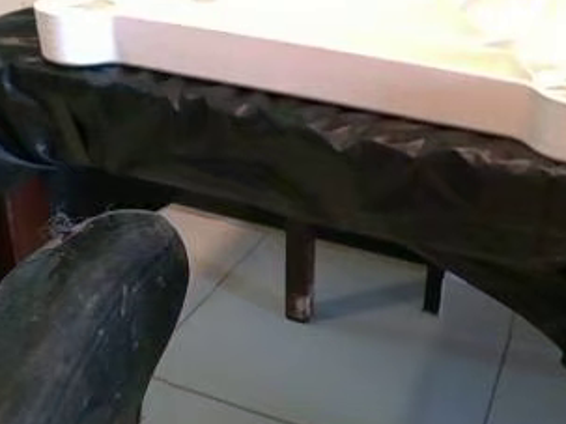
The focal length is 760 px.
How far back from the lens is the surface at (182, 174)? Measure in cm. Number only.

50.9

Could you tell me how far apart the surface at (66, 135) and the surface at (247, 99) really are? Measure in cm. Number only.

15.0

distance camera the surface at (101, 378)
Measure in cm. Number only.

7.5

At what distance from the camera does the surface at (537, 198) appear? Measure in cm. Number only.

39.2

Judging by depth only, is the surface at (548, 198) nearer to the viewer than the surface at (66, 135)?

yes

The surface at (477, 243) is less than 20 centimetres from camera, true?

no

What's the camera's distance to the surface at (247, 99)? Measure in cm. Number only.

47.2

